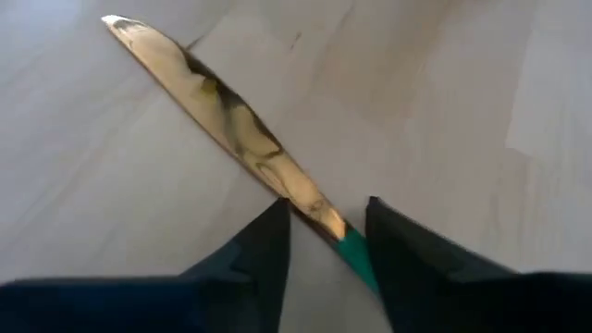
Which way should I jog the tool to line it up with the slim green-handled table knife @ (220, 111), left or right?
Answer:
Left
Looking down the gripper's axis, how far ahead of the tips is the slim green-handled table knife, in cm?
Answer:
~1.0 centimeters
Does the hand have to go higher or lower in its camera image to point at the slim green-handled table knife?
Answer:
Up
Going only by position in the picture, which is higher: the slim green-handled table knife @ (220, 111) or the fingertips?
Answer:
The slim green-handled table knife @ (220, 111)
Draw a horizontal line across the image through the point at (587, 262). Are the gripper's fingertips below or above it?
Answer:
Above
